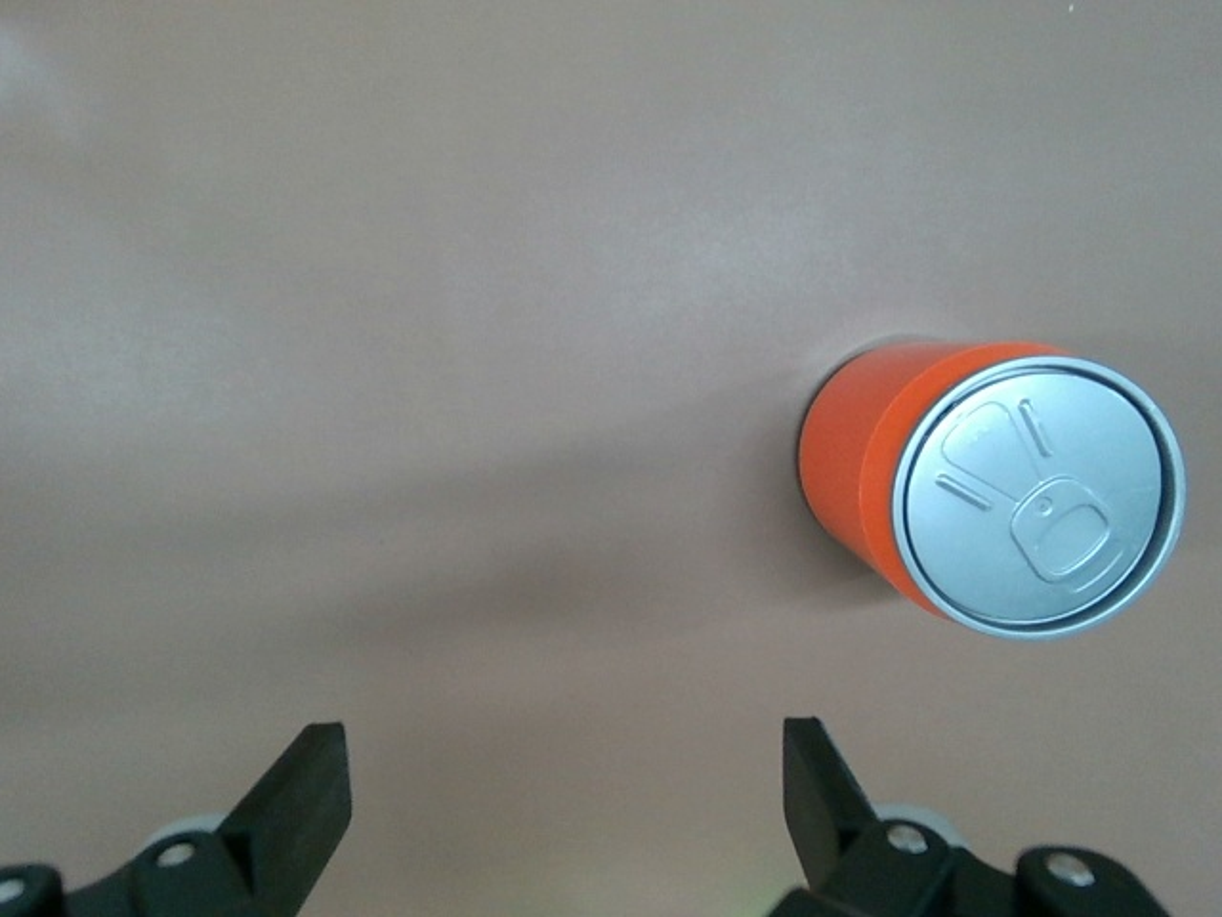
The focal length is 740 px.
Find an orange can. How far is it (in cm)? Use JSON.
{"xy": [1003, 478], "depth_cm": 41.4}
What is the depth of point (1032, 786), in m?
0.662
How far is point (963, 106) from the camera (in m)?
0.573
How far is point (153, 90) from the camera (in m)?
0.587
